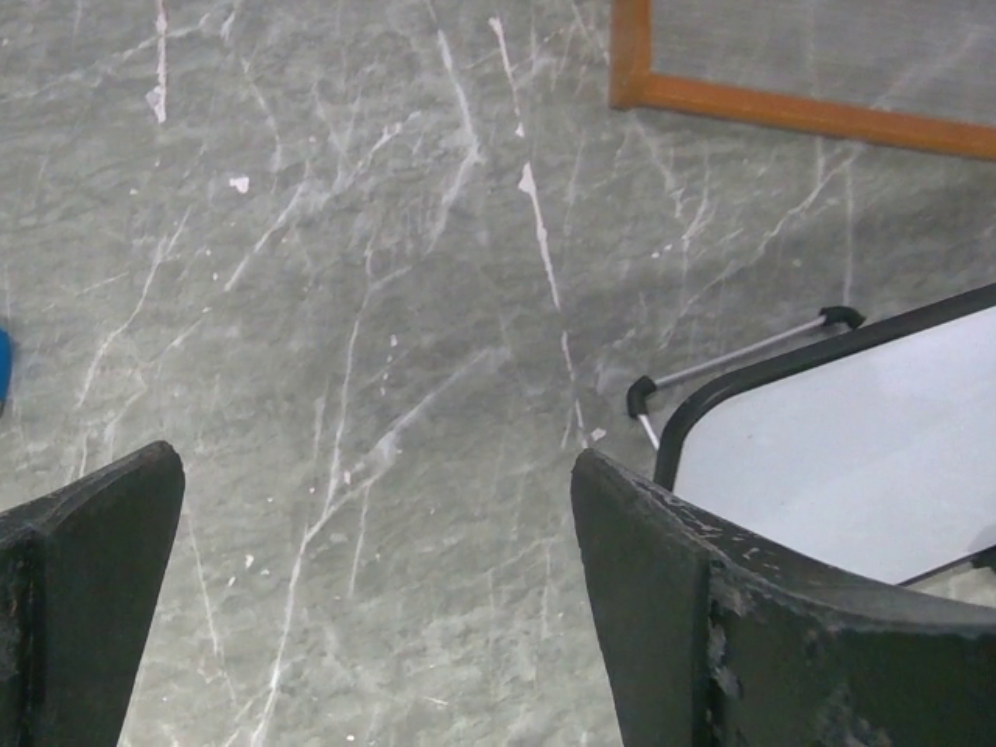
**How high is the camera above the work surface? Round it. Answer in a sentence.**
The camera is at 37 cm.

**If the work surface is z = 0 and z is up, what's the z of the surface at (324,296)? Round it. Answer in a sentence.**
It's 0 cm up.

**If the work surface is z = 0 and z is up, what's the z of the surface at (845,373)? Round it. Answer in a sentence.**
Its height is 19 cm.

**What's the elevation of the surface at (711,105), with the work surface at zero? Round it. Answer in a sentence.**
Its height is 2 cm.

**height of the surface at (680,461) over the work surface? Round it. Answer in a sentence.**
Its height is 17 cm.

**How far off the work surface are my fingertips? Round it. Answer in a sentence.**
The drop is 22 cm.

